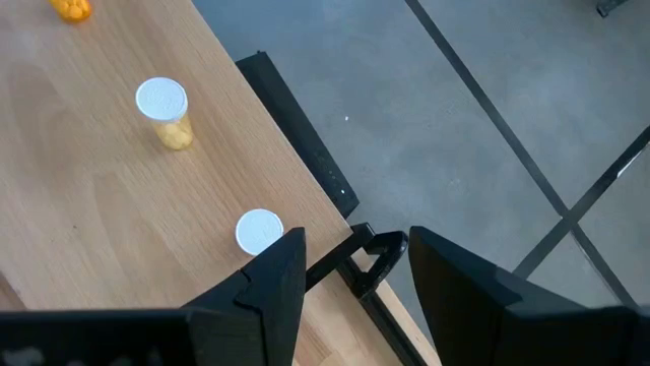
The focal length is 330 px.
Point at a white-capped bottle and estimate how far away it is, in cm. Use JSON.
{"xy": [260, 232], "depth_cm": 18.4}
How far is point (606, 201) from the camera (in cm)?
180.4
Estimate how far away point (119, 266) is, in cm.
21.4
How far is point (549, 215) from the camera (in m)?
1.660
